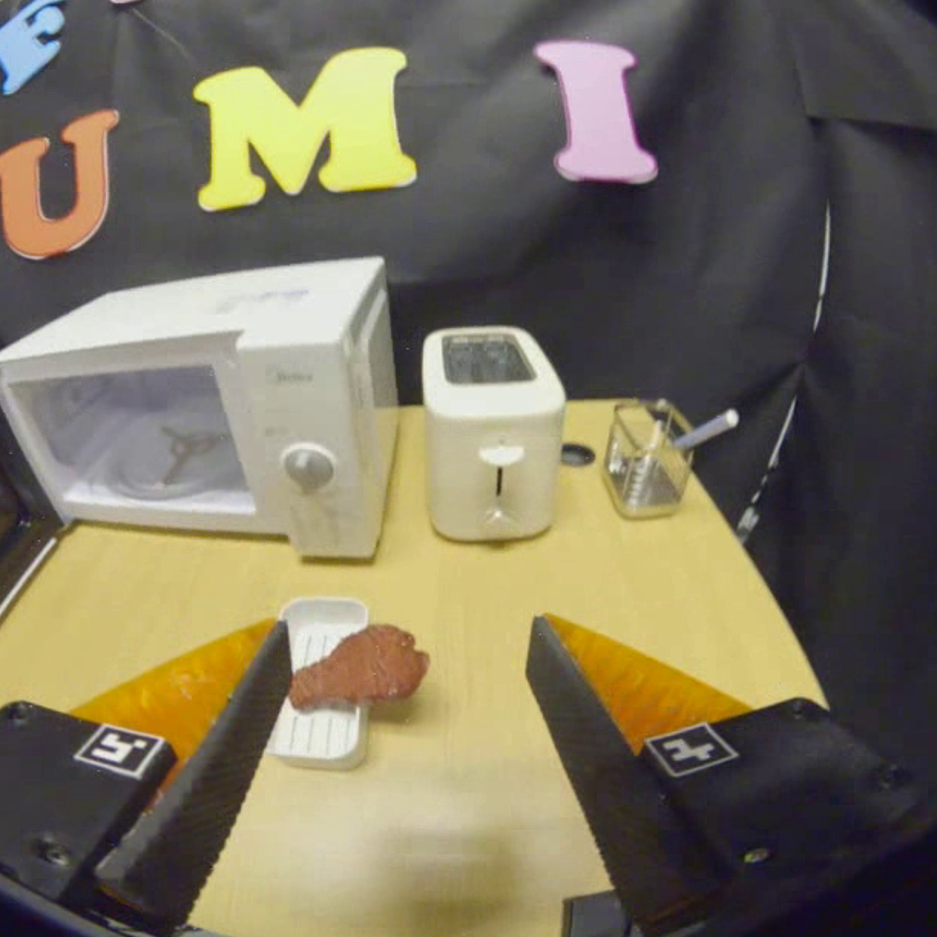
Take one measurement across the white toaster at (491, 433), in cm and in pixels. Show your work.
Actual span ≈ 12.1 cm
Edge pixels: (426, 436), (561, 430)
Span in pixels = √((561 − 426)² + (436 − 430)²) = 135 px
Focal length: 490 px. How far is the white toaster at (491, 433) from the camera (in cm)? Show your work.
Depth = focal length × actual span ÷ span in pixels = 490 × 12.1 ÷ 135 = 43.9 cm
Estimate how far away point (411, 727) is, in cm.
30.2
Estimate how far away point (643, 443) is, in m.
0.529
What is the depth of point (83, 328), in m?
0.464
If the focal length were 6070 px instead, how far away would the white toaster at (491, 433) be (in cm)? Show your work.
Depth = focal length × actual span ÷ span in pixels = 6070 × 12.1 ÷ 135 = 544.1 cm
